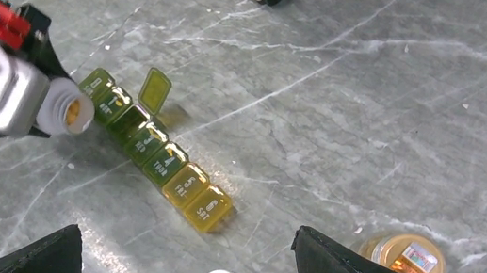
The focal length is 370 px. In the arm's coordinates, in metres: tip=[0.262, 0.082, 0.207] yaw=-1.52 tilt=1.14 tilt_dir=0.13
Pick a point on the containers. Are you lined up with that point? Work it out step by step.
Containers: at (152, 147)
Going straight down, the gripper lands at: (236, 265)
Offset right in the image ~ -0.075 m
Offset up in the image ~ 0.109 m
Image right, in the arm's axes = (cos(yaw), sin(yaw)) = (cos(-1.52), sin(-1.52)) = (0.051, -0.999)
Image up, in the arm's axes = (-sin(yaw), cos(yaw)) = (0.999, 0.051)
Move = offset right * image right + offset up * image up = -0.075 * (0.051, -0.999) + 0.109 * (0.999, 0.051) = (0.105, 0.080) m
New position = tip + move = (0.262, 0.082) + (0.105, 0.080) = (0.367, 0.162) m
Length of the move = sqrt(0.105**2 + 0.080**2) = 0.132 m
Lined up (within 0.02 m)? 0.132 >= 0.02, so no
